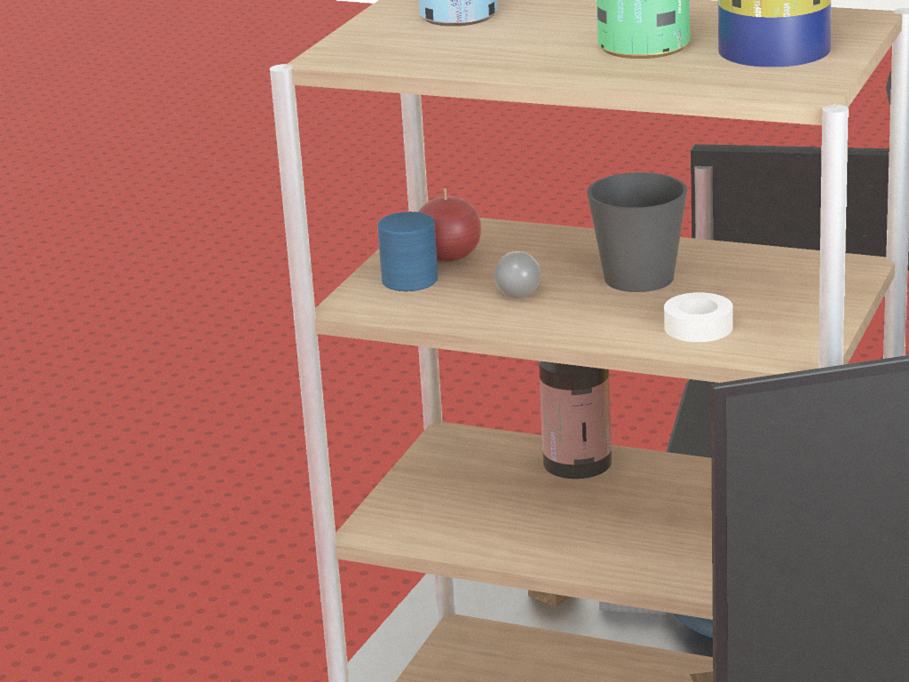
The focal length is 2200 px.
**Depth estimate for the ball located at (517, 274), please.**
1.85 m

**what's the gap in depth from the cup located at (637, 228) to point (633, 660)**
0.32 m

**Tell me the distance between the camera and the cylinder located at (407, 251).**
1.88 m

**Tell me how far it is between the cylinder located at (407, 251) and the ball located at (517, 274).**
0.10 m

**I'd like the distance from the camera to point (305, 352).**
1.86 m

